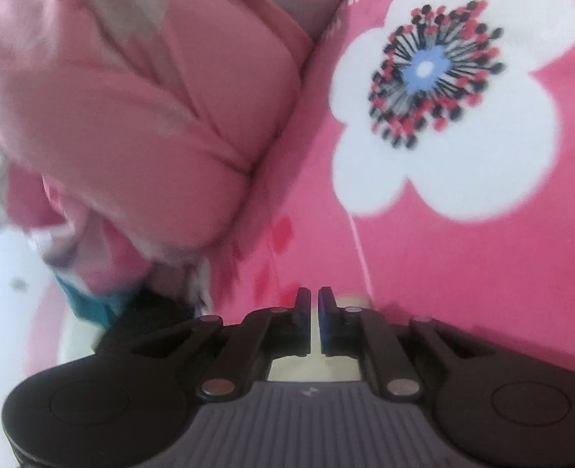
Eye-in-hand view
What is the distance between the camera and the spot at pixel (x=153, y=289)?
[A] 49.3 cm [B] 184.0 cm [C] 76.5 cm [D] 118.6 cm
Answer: C
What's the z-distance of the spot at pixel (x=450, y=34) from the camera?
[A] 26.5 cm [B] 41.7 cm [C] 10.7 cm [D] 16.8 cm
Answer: D
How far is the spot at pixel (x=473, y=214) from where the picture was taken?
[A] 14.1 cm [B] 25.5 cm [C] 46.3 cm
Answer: A
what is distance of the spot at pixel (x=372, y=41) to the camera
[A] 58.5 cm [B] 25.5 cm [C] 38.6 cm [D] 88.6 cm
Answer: B
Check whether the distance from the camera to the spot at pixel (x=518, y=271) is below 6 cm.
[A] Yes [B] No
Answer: B
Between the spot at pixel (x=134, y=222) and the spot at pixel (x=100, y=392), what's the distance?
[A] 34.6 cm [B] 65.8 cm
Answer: A
